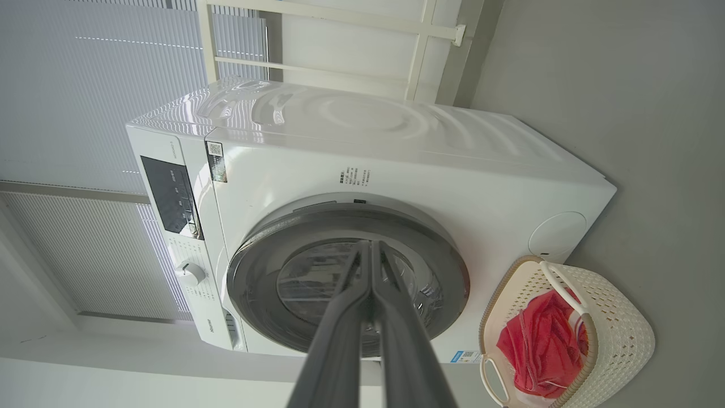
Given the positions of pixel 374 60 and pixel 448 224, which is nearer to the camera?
pixel 448 224

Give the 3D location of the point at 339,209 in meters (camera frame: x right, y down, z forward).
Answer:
(-0.035, -0.026, 0.438)

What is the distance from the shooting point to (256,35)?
1.183 m

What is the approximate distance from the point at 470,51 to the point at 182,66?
125.6 centimetres

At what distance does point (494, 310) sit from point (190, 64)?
155.6 centimetres

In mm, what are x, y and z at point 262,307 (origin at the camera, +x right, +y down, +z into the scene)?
(-208, 171, 581)

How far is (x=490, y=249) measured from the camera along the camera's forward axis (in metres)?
0.537

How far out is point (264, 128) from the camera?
1.612ft

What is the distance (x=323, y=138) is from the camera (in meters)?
0.487

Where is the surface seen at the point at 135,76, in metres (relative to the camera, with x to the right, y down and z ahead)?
(-1.072, -0.708, 1.279)

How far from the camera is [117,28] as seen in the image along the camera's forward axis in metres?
1.177

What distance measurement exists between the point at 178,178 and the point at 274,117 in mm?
209

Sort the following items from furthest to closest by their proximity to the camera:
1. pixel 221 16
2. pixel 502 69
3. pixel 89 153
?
pixel 89 153, pixel 221 16, pixel 502 69

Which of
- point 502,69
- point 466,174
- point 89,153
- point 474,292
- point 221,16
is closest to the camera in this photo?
point 466,174

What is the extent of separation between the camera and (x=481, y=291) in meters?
0.600

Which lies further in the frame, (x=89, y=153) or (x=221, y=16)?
(x=89, y=153)

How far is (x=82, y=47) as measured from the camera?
3.944 ft

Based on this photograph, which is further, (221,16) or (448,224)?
(221,16)

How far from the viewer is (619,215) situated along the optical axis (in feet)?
1.649

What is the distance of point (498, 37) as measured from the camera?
101.5 cm

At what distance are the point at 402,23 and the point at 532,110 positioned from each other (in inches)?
27.86

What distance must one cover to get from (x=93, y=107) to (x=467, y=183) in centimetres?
181.6
